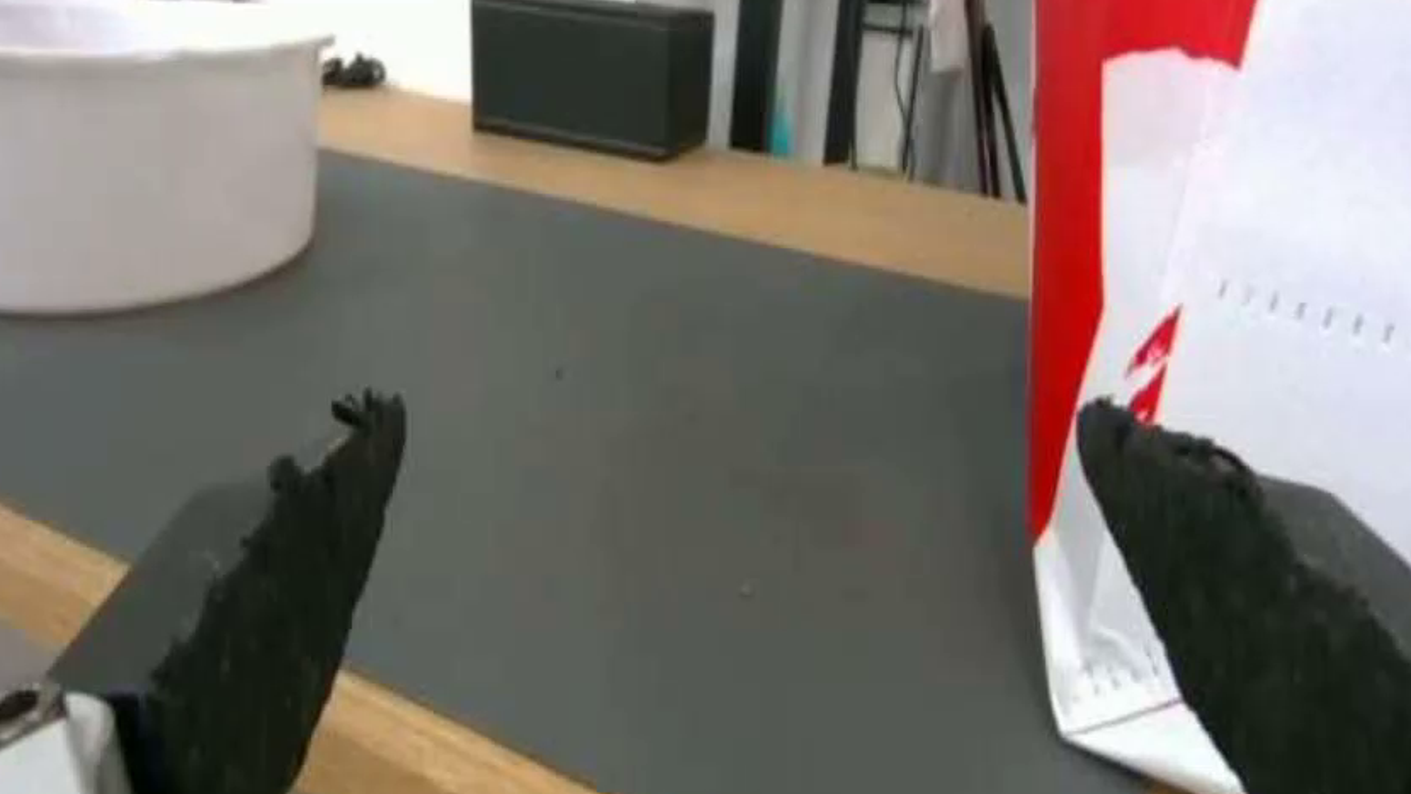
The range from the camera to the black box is 750mm.
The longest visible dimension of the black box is 224mm.
